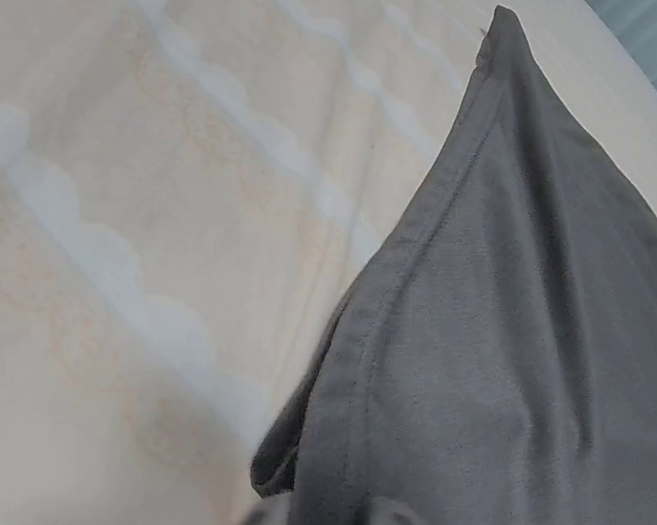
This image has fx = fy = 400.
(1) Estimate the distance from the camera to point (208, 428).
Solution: 99 mm
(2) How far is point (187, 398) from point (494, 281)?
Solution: 138 mm
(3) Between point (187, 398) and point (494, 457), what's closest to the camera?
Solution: point (187, 398)
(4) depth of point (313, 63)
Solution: 179 mm
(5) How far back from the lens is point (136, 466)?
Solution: 87 mm
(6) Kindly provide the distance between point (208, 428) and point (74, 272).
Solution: 56 mm
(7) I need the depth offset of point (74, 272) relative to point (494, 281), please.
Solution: -77 mm
